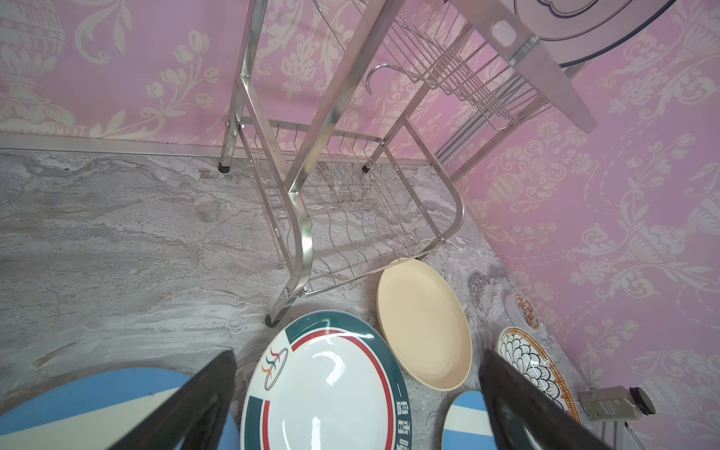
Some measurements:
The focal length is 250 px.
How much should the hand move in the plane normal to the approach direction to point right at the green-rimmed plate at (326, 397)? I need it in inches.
1.3 inches to the left, 8.6 inches down.
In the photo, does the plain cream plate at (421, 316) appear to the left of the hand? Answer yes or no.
No.
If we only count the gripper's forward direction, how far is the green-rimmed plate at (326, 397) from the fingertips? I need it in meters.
0.117 meters.
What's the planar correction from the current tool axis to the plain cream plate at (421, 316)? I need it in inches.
4.6 inches to the right, 10.0 inches down.
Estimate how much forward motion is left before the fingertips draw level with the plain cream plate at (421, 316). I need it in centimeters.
26.7 centimeters.
